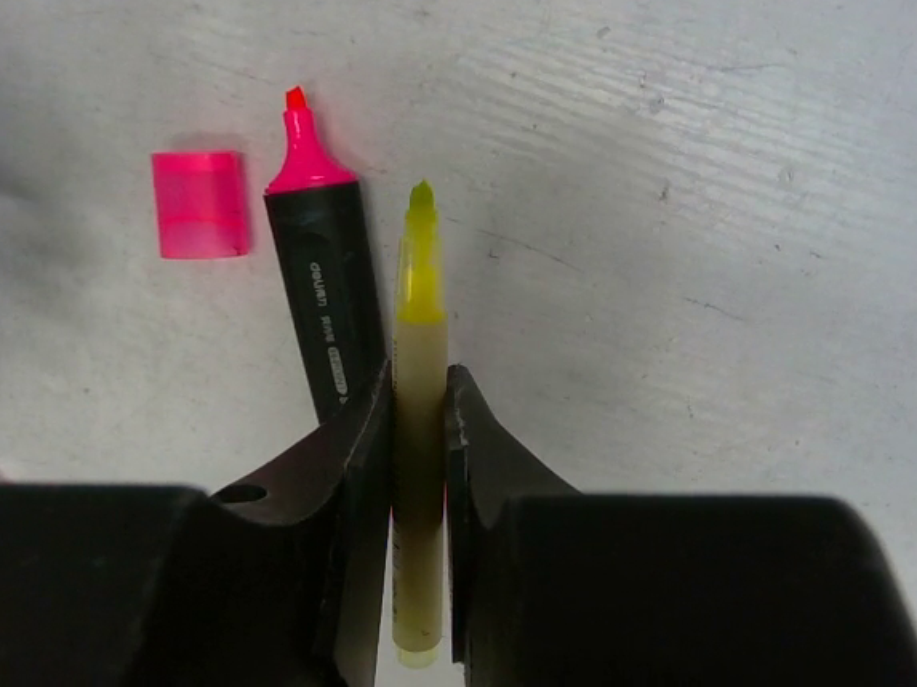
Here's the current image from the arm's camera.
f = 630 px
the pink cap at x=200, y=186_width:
1.0 inches
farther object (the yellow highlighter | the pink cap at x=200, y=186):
the pink cap
